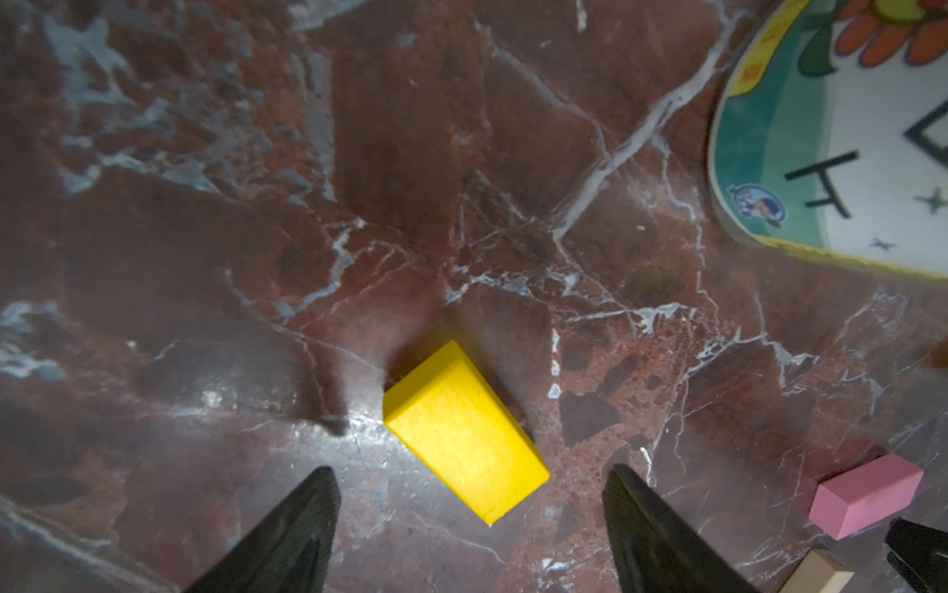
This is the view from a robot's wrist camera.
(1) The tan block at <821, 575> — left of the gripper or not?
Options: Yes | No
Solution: No
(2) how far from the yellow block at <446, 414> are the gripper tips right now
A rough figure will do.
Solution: 2 cm
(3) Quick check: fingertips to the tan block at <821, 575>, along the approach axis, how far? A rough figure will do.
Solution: 6 cm
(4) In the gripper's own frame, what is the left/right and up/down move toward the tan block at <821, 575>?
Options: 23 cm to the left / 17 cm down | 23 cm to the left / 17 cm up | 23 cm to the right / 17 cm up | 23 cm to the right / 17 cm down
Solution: 23 cm to the right / 17 cm down
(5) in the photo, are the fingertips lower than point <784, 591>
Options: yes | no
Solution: no
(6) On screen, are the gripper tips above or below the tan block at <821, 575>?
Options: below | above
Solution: above
